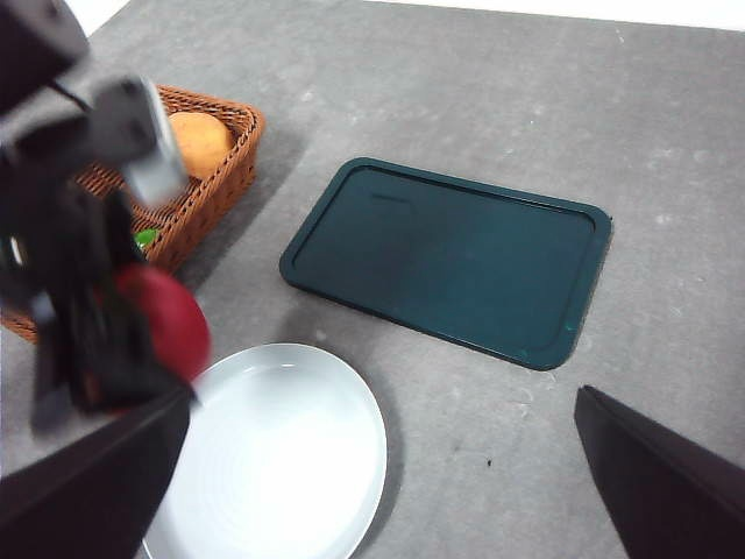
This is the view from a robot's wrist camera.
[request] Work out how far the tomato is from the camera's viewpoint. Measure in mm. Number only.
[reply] 273
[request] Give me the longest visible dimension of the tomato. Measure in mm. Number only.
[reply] 66
